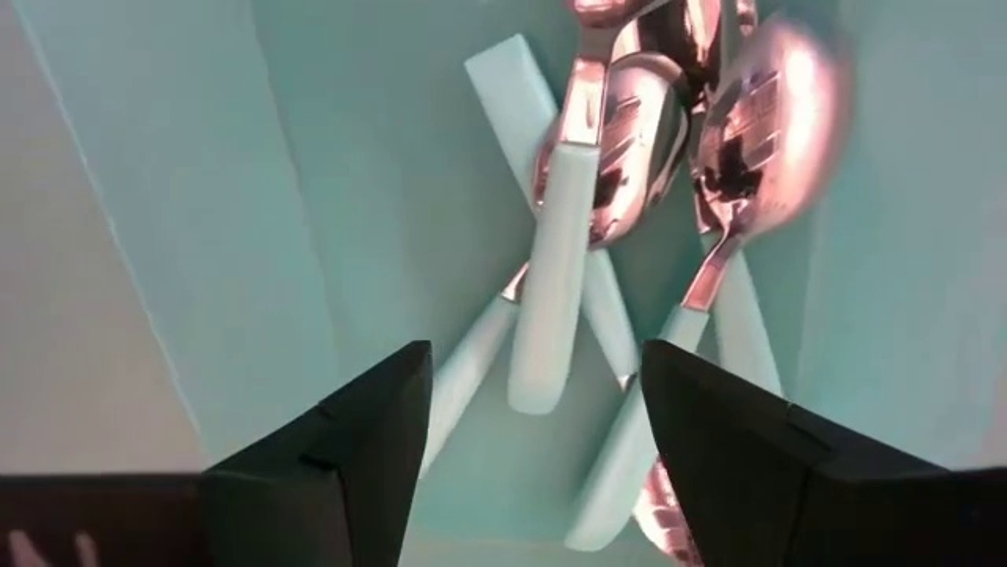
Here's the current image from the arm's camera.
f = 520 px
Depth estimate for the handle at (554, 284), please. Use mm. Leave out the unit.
141

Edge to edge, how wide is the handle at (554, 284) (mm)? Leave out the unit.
15

